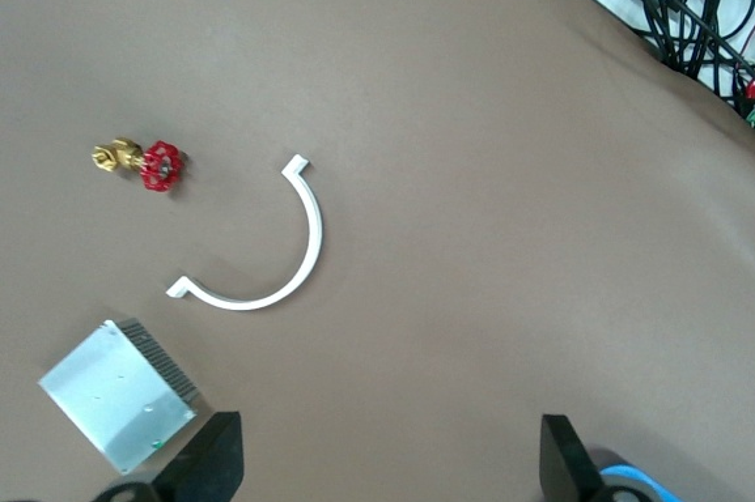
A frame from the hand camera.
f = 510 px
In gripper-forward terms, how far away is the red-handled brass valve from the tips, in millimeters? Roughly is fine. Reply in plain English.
Looks like 342 mm.
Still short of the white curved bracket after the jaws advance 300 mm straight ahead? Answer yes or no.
Yes.
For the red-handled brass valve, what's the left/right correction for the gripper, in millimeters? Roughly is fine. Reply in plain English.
My estimate is 249 mm left.
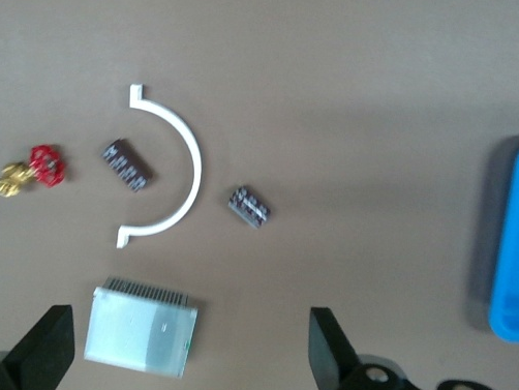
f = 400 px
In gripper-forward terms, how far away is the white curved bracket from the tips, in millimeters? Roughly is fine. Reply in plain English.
Looks like 308 mm.
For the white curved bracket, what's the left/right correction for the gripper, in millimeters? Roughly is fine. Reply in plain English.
My estimate is 80 mm left.
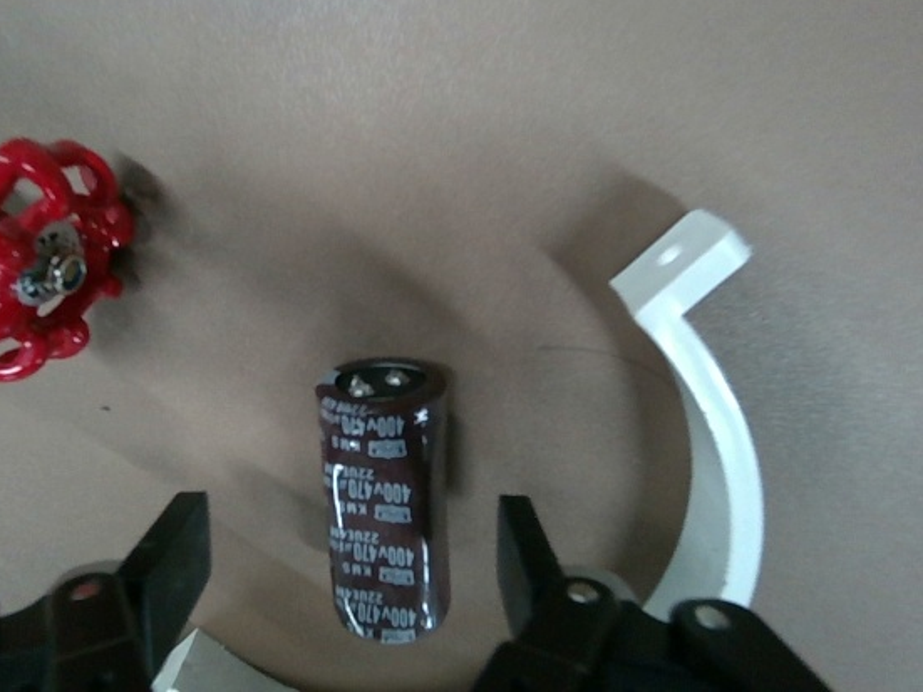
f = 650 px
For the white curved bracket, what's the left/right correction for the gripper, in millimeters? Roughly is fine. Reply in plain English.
My estimate is 74 mm right.
